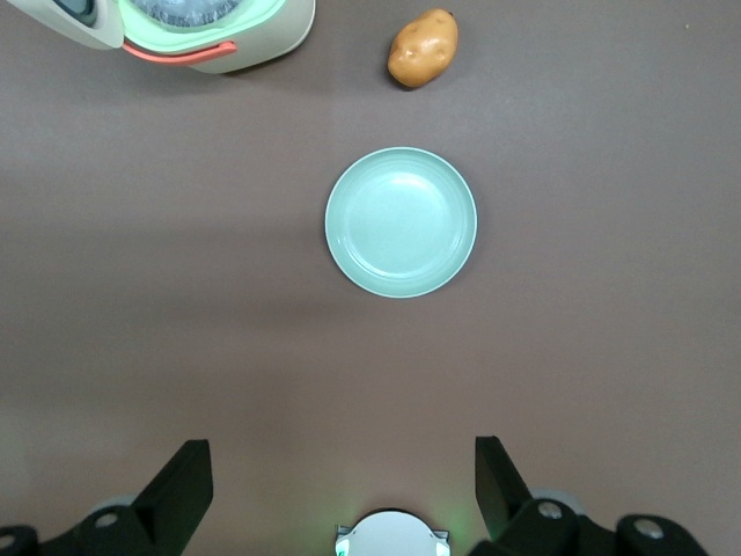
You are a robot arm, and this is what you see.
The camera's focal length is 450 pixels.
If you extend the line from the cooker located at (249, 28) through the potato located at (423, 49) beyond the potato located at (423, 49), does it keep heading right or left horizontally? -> right
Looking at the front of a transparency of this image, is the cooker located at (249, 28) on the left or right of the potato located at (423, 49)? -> left
